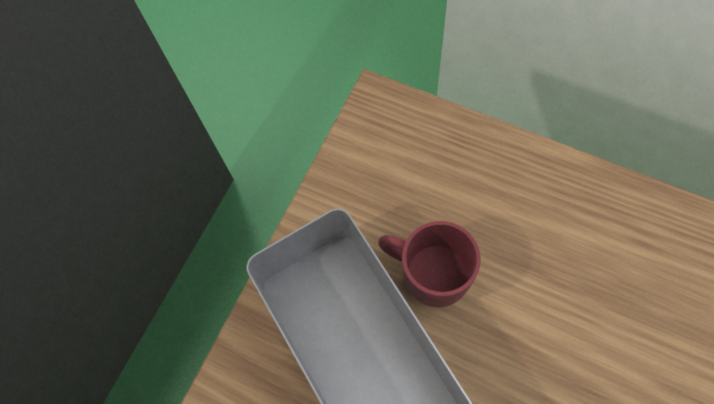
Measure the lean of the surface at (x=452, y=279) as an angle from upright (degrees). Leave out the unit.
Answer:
90
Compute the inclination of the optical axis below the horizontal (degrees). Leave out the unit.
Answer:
68
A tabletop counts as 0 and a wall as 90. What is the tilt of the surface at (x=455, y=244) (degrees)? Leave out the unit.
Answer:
86
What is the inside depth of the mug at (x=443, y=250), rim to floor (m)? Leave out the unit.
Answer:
0.06
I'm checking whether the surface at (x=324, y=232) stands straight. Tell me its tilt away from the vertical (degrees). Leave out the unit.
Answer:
0
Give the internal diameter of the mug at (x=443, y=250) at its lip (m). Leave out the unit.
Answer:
0.06
